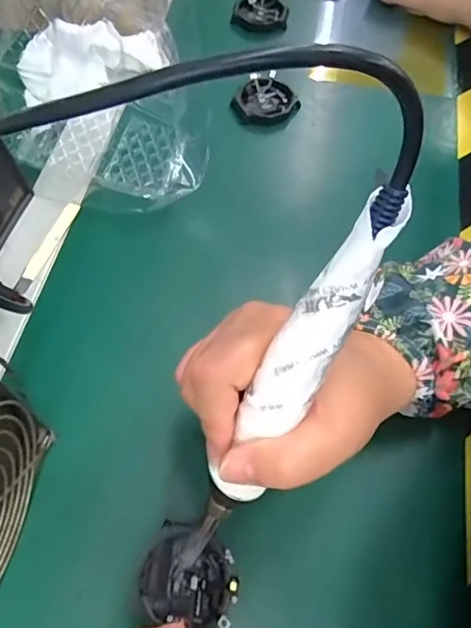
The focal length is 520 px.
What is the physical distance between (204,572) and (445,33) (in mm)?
515

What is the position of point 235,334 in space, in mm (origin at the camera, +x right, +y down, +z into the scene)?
(0, 8, 213)

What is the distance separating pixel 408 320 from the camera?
27.2cm

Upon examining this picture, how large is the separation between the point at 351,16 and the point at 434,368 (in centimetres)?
43.2

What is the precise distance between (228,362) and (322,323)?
4.2 centimetres

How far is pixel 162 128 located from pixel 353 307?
0.879 ft

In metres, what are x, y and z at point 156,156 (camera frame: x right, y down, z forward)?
(-0.061, -0.122, 0.389)

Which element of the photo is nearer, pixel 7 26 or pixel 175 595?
pixel 175 595

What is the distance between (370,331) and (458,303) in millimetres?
52

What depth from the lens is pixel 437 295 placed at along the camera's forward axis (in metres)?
0.292

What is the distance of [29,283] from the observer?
13.91 inches

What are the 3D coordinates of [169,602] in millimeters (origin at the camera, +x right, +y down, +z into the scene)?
(-33, 145, 273)

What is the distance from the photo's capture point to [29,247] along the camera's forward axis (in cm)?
36.7

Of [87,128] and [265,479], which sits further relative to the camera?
[87,128]

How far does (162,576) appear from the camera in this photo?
0.913 feet

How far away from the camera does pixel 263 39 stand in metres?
0.504

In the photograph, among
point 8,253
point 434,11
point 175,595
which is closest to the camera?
point 175,595

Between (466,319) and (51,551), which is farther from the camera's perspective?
(51,551)

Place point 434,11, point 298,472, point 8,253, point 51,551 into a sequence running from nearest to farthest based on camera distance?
point 298,472 < point 51,551 < point 8,253 < point 434,11

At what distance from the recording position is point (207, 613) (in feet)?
0.892

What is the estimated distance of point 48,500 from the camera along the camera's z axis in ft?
1.061

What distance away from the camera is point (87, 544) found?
12.29 inches

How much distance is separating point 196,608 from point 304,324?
17.2 centimetres
